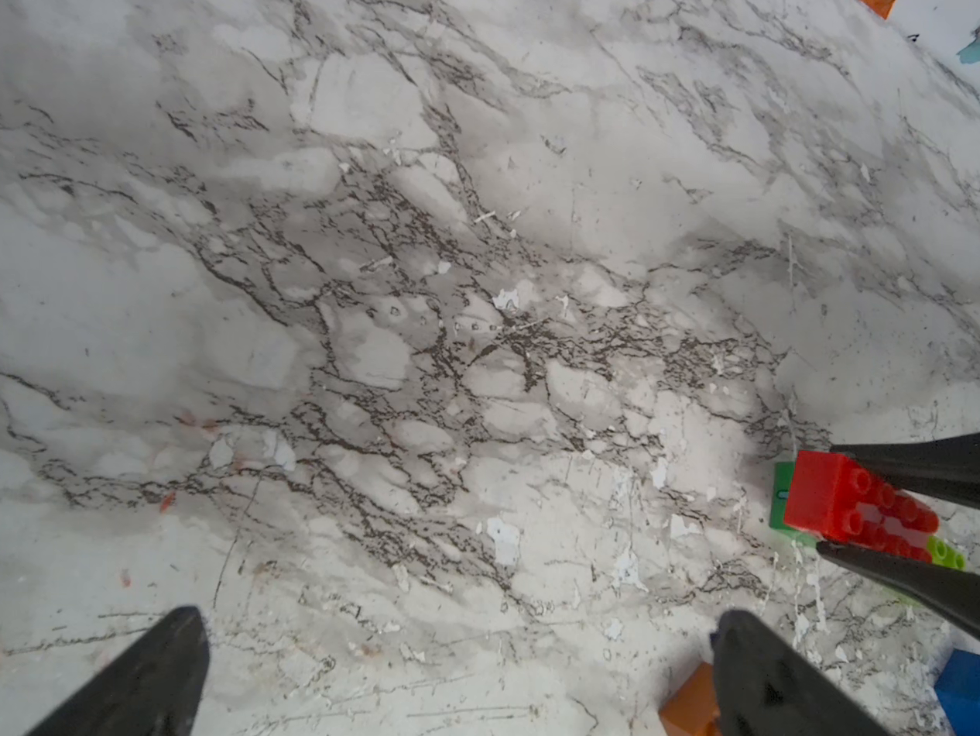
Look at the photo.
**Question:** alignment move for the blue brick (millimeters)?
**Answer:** Right: 265 mm and down: 182 mm.

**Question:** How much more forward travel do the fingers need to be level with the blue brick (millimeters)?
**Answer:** 96 mm.

